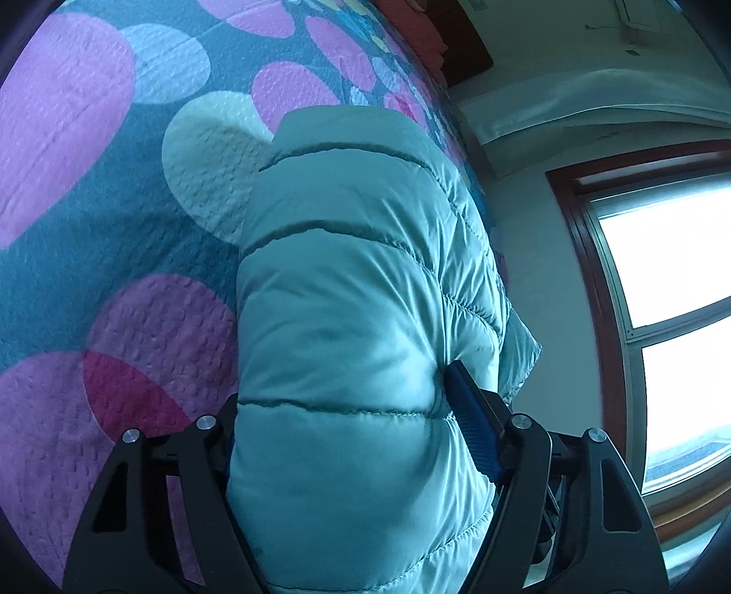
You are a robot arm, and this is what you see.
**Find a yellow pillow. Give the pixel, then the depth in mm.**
not in this picture

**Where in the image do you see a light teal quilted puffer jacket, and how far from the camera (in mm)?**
360,292, 86 mm

